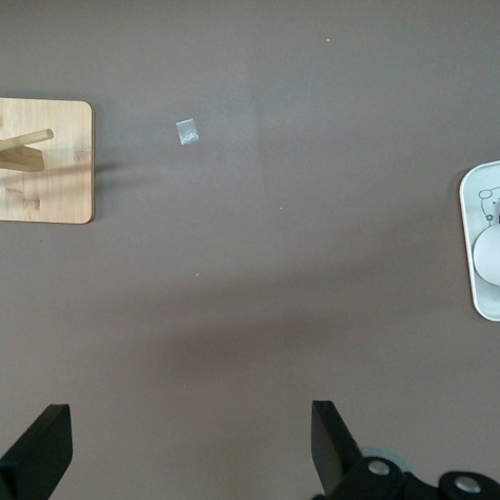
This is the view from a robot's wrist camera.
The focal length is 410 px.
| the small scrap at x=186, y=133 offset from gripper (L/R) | 34 millimetres to the left. |
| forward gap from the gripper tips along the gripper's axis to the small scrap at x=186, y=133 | 393 millimetres. |
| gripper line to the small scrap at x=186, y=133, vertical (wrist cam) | 193 millimetres up. |
